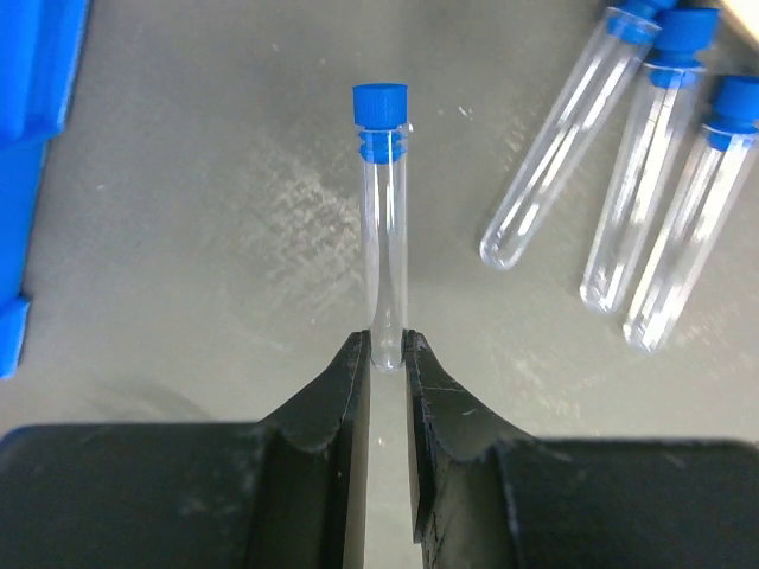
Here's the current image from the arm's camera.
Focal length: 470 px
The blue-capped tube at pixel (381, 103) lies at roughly 10.3 cm from the camera.
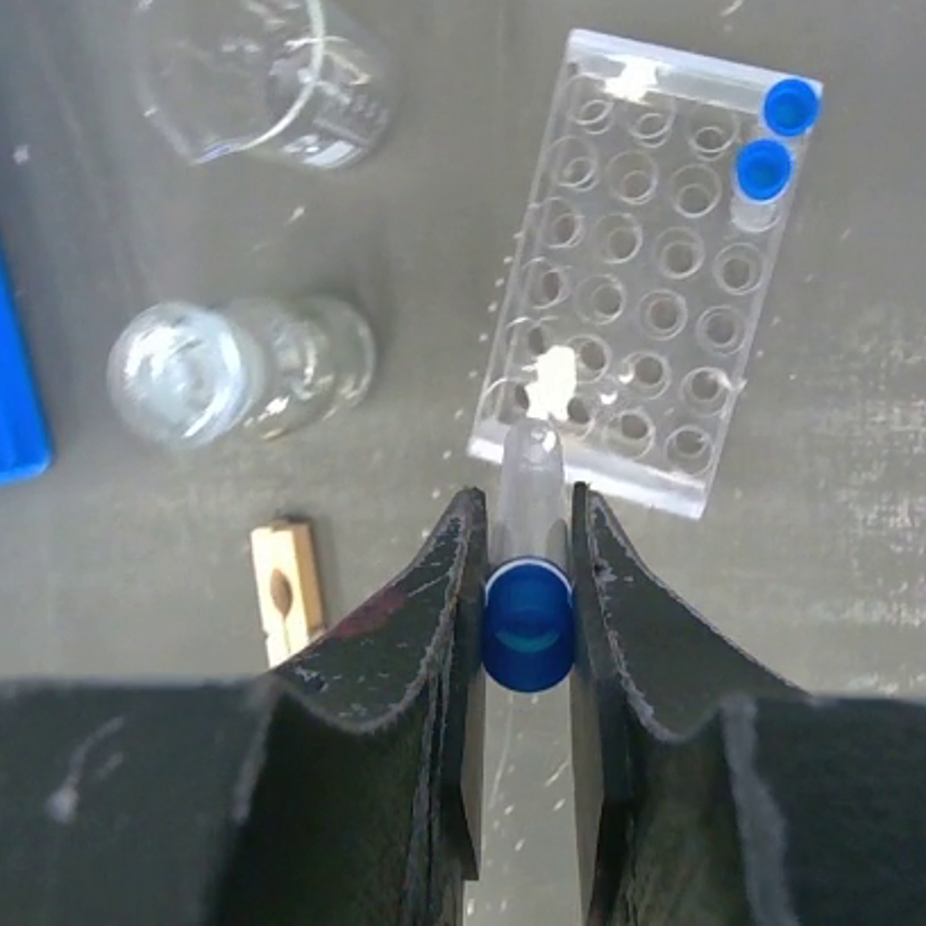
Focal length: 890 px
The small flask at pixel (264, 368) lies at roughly 24.1 cm from the camera.
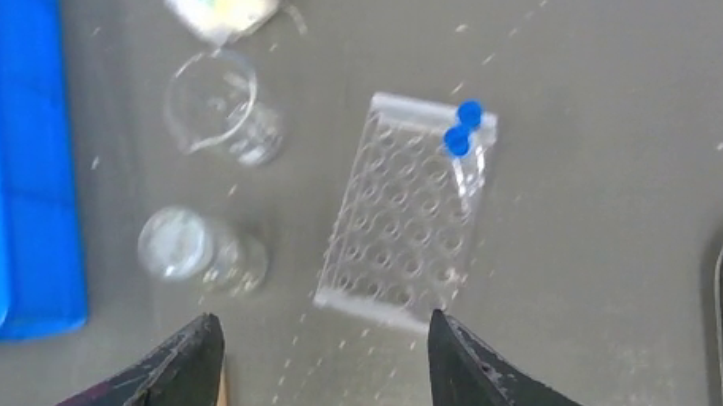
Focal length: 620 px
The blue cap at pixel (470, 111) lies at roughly 31.0 cm from the camera.
